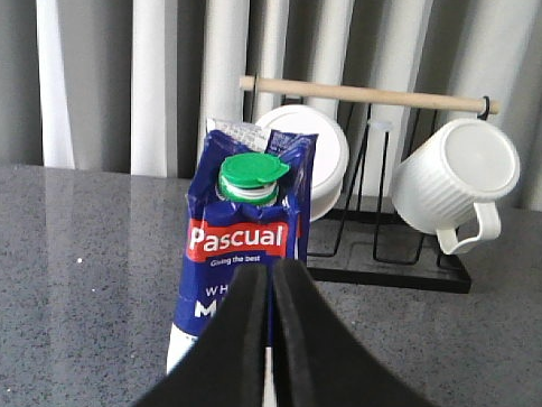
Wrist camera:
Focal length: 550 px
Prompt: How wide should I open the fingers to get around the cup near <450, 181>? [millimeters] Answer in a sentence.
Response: That'd be about 112mm.

